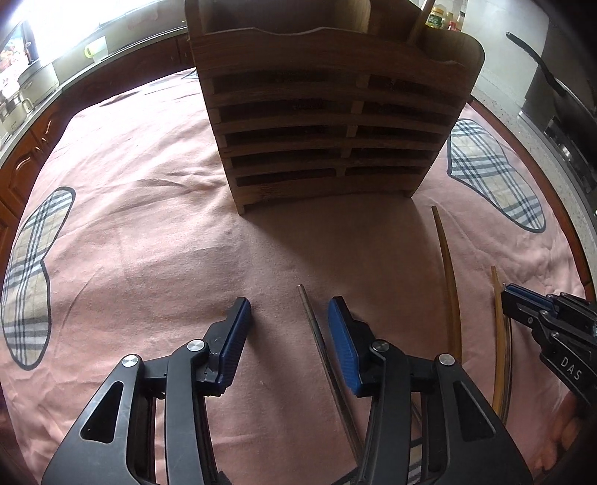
The spot at <147, 240> is how far from the camera?
1) 98 mm 2) 141 mm 3) 68 mm
Answer:
2)
the depth at the spot at <234, 273>?
1) 62 mm 2) 132 mm 3) 282 mm 4) 602 mm
Answer:
2)
More than 180 mm between the camera and the spot at <172, 263>?
1) Yes 2) No
Answer:
2)
is the camera less than 39 mm away from the spot at <406, 111>
1) Yes 2) No
Answer:
2)
Depth reading at the spot at <371, 308>?
1) 30 mm 2) 61 mm 3) 248 mm 4) 123 mm
Answer:
4)
